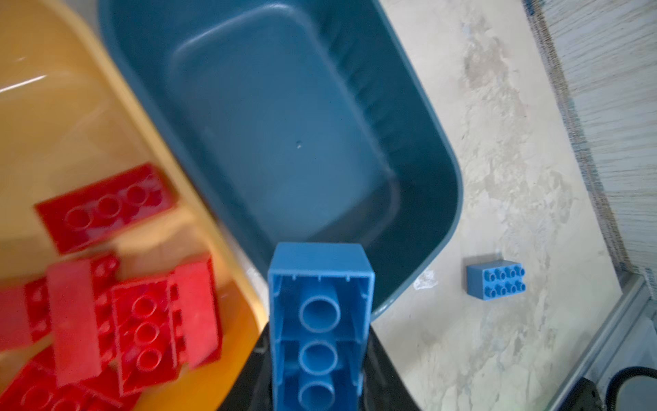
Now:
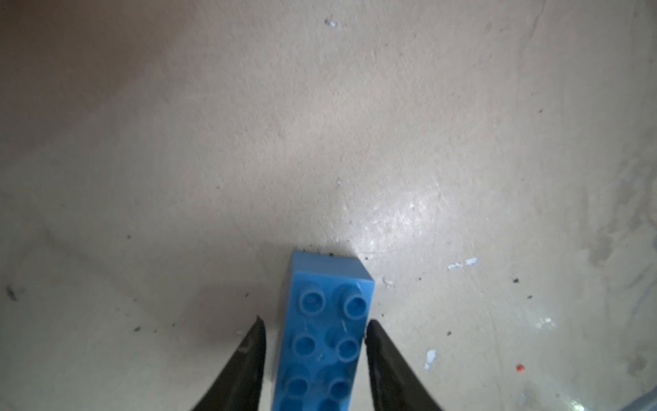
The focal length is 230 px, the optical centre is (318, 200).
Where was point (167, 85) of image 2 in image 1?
out of view
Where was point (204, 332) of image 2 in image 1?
out of view
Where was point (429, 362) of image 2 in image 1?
out of view
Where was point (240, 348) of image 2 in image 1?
on the gripper
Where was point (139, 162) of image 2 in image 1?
out of view
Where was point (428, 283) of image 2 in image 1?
out of view
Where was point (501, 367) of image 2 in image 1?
out of view
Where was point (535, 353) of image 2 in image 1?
out of view
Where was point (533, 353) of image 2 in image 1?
out of view
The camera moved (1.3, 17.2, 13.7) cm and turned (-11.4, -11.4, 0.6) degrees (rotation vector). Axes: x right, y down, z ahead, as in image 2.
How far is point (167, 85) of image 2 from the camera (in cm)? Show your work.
In image 1: out of view, so can't triangulate
Depth ≈ 8.4 cm
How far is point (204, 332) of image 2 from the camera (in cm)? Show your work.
In image 1: out of view, so can't triangulate
Depth ≈ 10.2 cm
